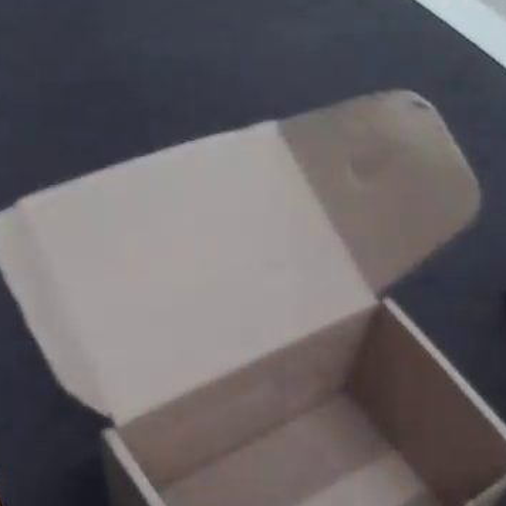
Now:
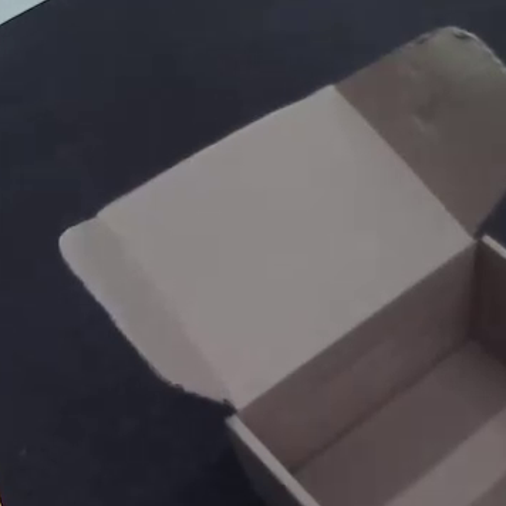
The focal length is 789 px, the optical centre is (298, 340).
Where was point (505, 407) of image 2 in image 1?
[371, 464]
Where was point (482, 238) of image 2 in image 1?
[384, 300]
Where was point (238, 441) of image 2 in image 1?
[109, 453]
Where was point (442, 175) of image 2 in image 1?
[358, 231]
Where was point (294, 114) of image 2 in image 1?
[228, 141]
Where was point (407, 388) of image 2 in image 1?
[278, 428]
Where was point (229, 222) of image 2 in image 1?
[144, 236]
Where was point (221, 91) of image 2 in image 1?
[148, 94]
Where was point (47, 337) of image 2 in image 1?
out of view
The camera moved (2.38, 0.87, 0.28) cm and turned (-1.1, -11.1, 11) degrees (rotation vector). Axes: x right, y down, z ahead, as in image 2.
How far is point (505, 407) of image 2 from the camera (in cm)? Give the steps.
Same point in image 1: (371, 464)
Lens distortion: too large to triangulate
Depth by eye: about 45.2 cm
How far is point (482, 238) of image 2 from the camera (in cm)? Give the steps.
Same point in image 1: (384, 300)
Lens distortion: too large to triangulate
Depth by eye: about 41.8 cm
